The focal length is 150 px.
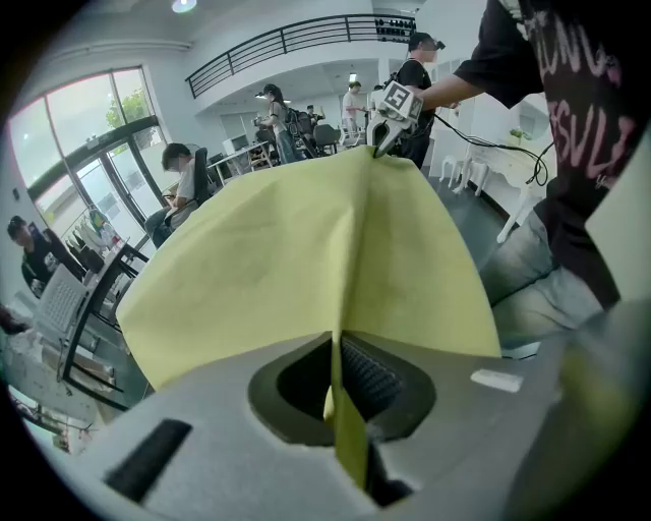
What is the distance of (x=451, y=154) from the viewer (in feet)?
5.39

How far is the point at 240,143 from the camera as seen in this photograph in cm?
198.3

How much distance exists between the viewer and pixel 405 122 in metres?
0.28

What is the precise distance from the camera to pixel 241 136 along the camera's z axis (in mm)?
1957

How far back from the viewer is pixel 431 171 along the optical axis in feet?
6.42

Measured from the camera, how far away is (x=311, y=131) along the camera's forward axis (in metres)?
2.65

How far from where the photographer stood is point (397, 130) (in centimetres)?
30.4

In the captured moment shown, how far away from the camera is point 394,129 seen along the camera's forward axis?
0.31 m

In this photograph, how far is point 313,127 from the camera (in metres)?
2.60
